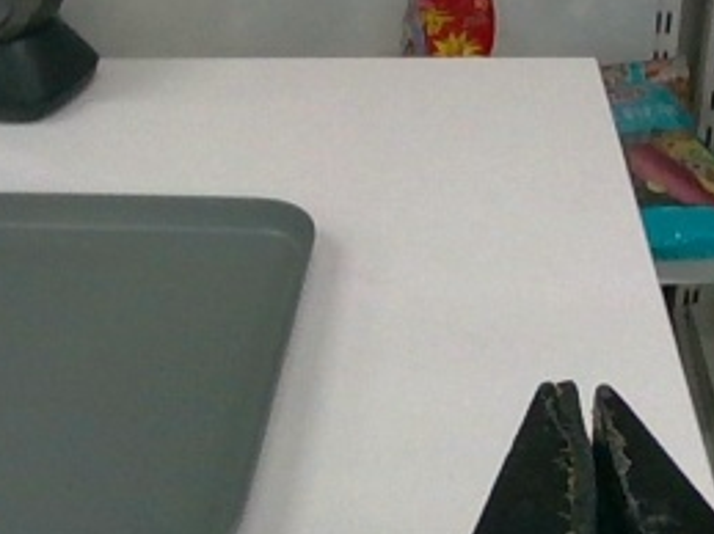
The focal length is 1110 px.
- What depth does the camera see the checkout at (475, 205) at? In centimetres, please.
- 62.1 centimetres
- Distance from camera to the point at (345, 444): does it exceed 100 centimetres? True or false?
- False
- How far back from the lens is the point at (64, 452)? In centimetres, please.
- 47.0 centimetres
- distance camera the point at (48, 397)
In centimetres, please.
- 49.8 centimetres
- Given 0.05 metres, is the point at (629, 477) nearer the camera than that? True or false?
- False
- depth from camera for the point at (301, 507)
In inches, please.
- 17.4 inches
